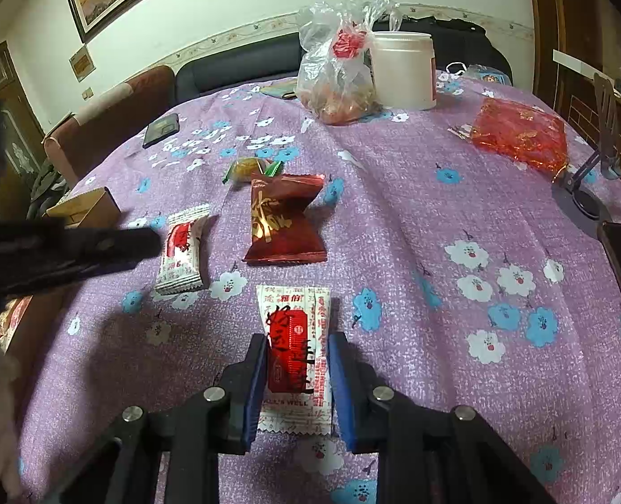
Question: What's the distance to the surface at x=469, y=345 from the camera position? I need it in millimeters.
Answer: 113mm

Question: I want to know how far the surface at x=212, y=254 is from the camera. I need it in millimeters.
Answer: 188mm

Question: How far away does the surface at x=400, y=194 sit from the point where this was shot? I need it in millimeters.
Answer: 194mm

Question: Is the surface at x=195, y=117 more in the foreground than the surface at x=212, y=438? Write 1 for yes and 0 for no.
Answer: 0

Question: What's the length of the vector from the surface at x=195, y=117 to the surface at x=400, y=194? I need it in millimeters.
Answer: 475mm

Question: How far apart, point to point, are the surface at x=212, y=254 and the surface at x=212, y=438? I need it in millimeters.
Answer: 146mm

